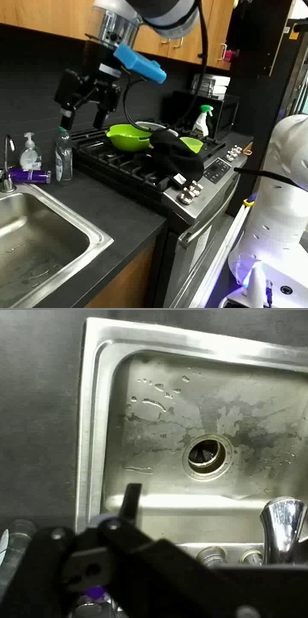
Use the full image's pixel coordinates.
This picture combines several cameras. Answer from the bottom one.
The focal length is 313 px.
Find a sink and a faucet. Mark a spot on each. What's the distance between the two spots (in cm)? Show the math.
Sink: pixel (92, 429), depth ≈ 46.4 cm
Faucet: pixel (283, 524), depth ≈ 39.6 cm
Difference across the image ≈ 28.9 cm
Depth difference = 46.4 - 39.6 = 6.8 cm
Distance = sqrt(difference across the image^2 + depth difference^2) = sqrt(28.9^2 + 6.8^2) = 29.7 cm
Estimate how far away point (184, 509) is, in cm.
70.6
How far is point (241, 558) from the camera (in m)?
0.647
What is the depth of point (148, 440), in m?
0.636
